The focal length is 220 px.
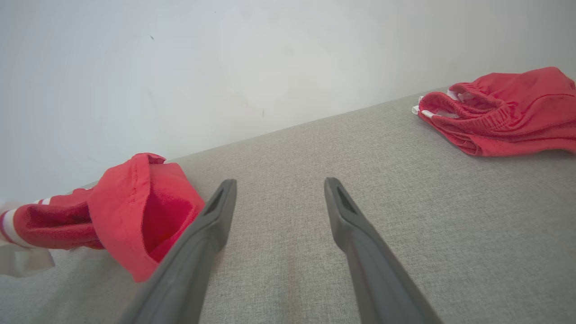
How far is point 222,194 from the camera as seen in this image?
0.10 metres

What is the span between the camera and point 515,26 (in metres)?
0.45

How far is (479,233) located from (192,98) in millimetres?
628

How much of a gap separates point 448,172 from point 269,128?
0.47 m

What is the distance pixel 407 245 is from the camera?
0.17 metres

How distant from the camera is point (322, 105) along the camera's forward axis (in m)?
0.57

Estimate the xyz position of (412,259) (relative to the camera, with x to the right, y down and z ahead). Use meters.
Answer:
(0.090, 0.059, 0.159)

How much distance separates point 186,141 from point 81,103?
307 mm

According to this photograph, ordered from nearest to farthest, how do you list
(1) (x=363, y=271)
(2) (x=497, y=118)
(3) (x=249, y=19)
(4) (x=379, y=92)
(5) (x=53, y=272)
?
(1) (x=363, y=271) → (2) (x=497, y=118) → (5) (x=53, y=272) → (3) (x=249, y=19) → (4) (x=379, y=92)

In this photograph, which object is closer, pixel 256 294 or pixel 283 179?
pixel 256 294

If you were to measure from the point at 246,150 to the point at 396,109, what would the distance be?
0.854 feet

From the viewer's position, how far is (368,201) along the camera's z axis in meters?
0.21

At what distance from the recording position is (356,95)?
21.82 inches

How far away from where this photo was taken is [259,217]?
23.3 centimetres

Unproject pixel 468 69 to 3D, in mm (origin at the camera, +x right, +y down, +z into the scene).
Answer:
(425, -261, 507)

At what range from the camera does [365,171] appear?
244 mm

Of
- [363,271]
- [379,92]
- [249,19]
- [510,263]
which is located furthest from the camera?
[379,92]

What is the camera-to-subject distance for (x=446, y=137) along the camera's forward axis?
0.808 feet

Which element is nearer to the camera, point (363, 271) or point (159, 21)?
point (363, 271)

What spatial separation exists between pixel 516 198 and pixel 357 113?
0.27 meters

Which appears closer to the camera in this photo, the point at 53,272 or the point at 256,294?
the point at 256,294

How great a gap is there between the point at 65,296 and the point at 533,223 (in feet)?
1.44

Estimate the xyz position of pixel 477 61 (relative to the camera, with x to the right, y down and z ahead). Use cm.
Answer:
(43.9, -27.7, 49.7)
